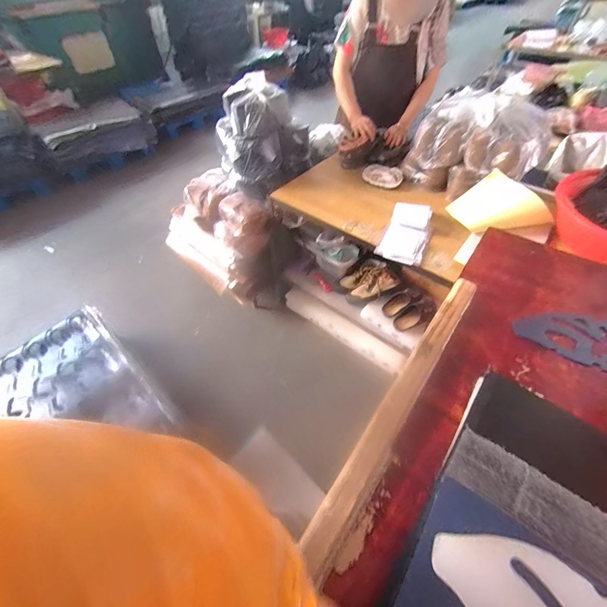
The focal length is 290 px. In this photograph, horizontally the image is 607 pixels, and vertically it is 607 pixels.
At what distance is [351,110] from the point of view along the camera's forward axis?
4.219ft

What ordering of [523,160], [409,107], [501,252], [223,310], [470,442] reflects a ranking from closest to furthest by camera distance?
1. [470,442]
2. [501,252]
3. [523,160]
4. [409,107]
5. [223,310]

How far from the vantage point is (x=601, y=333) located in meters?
0.475

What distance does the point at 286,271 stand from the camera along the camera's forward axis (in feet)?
5.092

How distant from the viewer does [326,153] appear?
4.583ft

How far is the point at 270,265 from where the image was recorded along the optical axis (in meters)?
1.515

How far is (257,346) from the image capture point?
5.602 feet

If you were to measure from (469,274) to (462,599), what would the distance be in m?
0.490

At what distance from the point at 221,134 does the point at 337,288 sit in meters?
0.842

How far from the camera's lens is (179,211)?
1635 millimetres

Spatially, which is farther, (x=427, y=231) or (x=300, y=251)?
(x=300, y=251)

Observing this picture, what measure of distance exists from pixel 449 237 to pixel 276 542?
1.034 m

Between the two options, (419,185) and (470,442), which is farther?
(419,185)

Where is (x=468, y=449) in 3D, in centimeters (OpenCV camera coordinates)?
(21.3, 18.8, 36.9)

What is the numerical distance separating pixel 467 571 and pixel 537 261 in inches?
22.11

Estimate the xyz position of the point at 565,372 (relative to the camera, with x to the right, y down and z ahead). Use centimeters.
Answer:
(39.7, 10.5, 43.5)

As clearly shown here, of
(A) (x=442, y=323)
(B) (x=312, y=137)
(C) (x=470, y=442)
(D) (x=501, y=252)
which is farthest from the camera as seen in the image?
(B) (x=312, y=137)

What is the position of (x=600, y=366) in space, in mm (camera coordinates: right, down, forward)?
(456, 98, 440)

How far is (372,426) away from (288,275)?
123.9 centimetres

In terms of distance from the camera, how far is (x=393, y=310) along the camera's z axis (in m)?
1.290

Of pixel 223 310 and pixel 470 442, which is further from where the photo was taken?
pixel 223 310

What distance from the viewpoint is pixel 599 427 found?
1.289ft

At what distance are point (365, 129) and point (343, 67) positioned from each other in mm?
277
